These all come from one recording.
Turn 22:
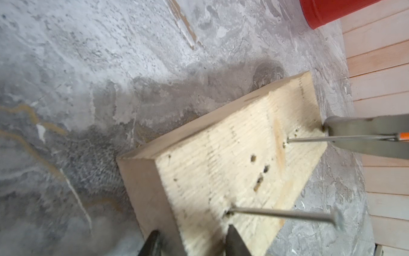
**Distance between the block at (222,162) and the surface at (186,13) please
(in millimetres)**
Just about 110mm.

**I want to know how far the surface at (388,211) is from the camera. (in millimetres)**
About 592mm from the camera.

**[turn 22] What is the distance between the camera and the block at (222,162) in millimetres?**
Approximately 101mm.

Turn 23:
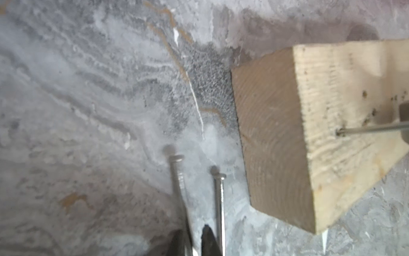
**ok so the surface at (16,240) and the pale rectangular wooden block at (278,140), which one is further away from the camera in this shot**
Probably the pale rectangular wooden block at (278,140).

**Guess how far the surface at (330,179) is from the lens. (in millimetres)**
It's about 97mm away.

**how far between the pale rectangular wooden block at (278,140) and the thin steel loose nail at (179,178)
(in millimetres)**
Close to 50mm.

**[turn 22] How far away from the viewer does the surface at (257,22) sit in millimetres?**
That's 225mm.

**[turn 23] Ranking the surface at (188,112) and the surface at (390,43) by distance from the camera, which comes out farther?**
The surface at (390,43) is more distant.

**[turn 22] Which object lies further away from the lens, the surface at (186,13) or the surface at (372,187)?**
The surface at (372,187) is the more distant one.

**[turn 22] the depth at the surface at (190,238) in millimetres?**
Somewhere near 82mm.

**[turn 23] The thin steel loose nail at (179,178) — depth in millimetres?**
Its depth is about 99mm.

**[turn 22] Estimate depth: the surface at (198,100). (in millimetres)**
The camera is 149mm from the surface at (198,100).

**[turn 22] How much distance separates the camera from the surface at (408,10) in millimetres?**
About 522mm.

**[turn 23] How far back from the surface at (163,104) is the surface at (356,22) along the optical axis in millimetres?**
Approximately 111mm.

